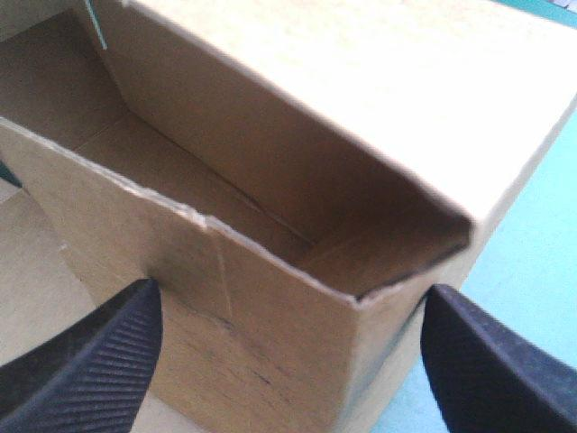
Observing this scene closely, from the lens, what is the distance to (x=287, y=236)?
0.28 meters

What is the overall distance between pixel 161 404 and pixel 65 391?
0.19 m

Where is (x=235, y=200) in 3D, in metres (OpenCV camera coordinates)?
(-0.033, 0.003, 0.286)

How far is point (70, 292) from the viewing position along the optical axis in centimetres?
27.6

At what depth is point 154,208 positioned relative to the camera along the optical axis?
9.7cm

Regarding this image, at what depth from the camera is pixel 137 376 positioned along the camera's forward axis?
10.6cm

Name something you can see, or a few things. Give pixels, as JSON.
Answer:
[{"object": "box", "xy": [271, 135]}]

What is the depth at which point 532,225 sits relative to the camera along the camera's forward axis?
291 millimetres

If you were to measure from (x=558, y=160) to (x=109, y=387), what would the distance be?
1.080 ft

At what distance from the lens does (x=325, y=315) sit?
8.5cm

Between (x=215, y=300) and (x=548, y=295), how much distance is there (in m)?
0.23

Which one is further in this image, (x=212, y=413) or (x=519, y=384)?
(x=212, y=413)

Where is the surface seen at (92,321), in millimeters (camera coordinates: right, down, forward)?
(-40, 26, 93)

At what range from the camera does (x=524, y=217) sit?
29.5 centimetres

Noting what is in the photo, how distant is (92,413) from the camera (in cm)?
8.3

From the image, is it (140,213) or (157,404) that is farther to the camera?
(157,404)

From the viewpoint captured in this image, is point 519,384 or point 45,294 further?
point 45,294

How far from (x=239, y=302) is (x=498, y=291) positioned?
8.48 inches
